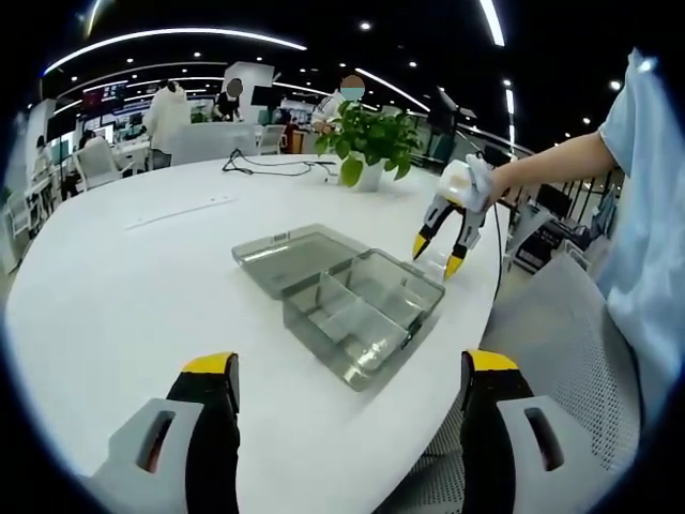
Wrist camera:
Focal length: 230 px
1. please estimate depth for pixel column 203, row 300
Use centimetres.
22.4 cm
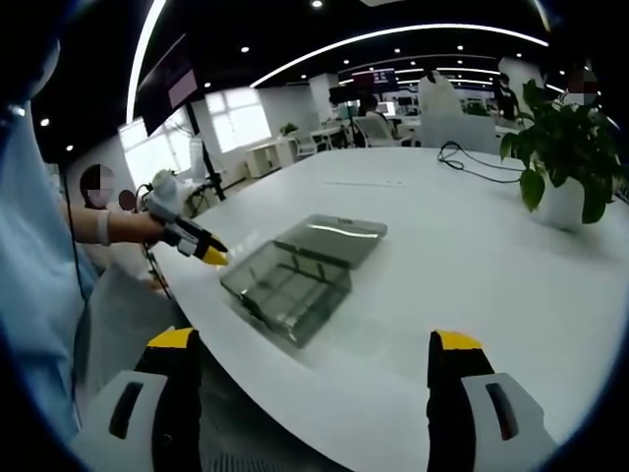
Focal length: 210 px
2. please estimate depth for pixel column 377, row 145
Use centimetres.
200.4 cm
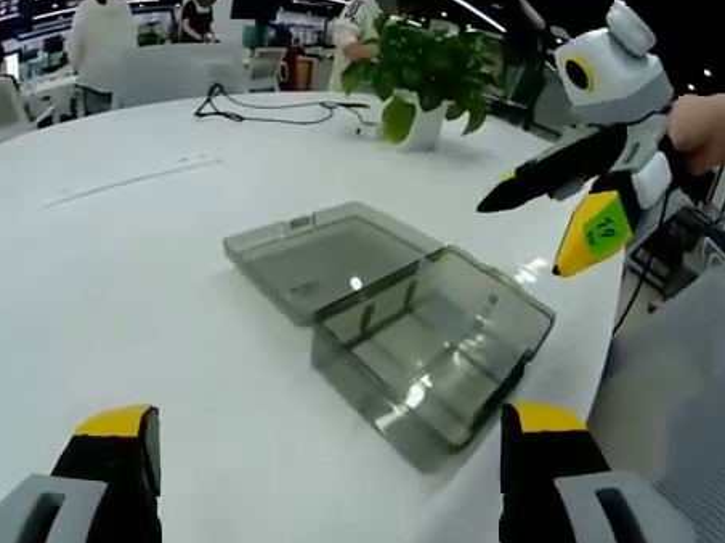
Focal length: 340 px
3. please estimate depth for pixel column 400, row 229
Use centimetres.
33.0 cm
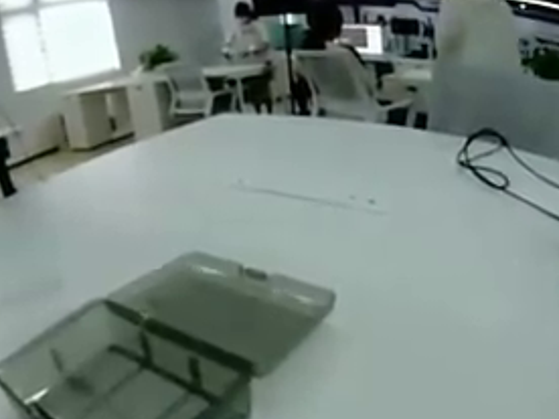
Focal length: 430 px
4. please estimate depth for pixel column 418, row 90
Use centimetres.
254.9 cm
